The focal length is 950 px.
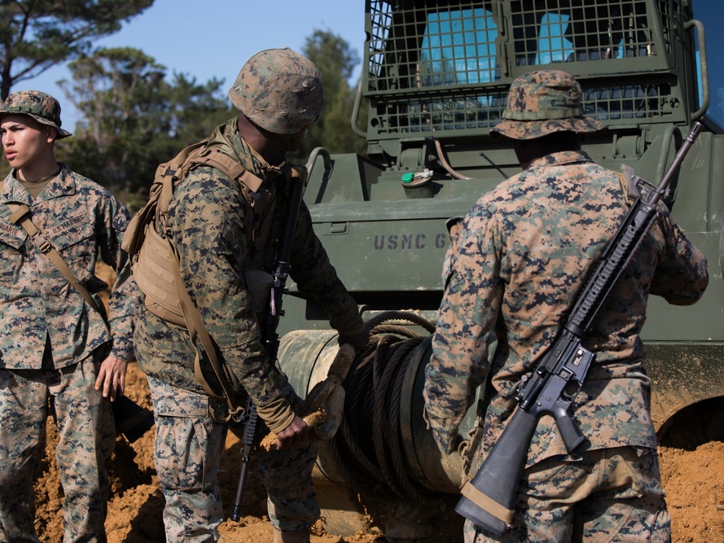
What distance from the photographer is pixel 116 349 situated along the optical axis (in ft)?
11.7

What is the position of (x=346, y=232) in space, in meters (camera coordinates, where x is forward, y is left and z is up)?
(4.23, 0.07, 0.17)

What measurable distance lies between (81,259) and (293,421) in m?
1.31

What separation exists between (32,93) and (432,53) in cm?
207

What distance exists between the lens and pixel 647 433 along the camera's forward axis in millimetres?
2488

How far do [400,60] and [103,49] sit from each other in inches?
907

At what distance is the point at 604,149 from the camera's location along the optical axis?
447 centimetres

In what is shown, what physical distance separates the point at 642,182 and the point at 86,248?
7.18ft

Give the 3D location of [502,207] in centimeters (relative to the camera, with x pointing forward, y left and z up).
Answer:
(252, -37, 17)

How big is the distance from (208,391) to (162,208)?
0.60 m

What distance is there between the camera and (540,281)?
8.21 ft

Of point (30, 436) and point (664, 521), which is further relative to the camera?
point (30, 436)

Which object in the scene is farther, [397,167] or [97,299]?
[397,167]

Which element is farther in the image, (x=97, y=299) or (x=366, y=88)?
(x=366, y=88)

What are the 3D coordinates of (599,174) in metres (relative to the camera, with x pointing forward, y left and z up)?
(2.55, -0.64, 0.26)

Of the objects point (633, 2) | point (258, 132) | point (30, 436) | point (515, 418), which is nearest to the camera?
point (515, 418)

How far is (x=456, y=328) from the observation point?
2524 millimetres

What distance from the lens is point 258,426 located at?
3107 mm

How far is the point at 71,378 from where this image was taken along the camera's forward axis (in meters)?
3.66

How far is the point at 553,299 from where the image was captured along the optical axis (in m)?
2.50

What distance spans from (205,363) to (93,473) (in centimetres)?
96

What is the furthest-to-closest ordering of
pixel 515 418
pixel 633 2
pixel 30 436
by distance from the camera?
pixel 633 2, pixel 30 436, pixel 515 418

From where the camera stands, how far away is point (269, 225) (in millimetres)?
3142
